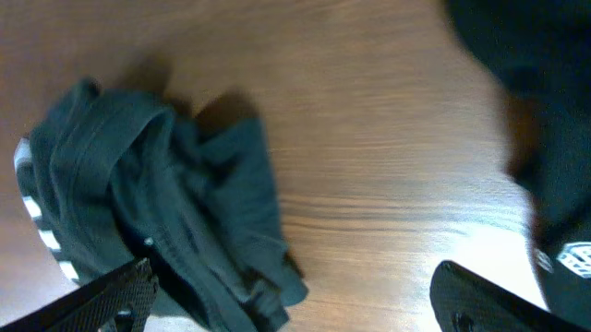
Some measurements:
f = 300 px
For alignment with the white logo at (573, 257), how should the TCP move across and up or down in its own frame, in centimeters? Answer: Right: 17.6 cm, then down: 6.0 cm
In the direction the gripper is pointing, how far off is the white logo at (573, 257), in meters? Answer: 0.076 m
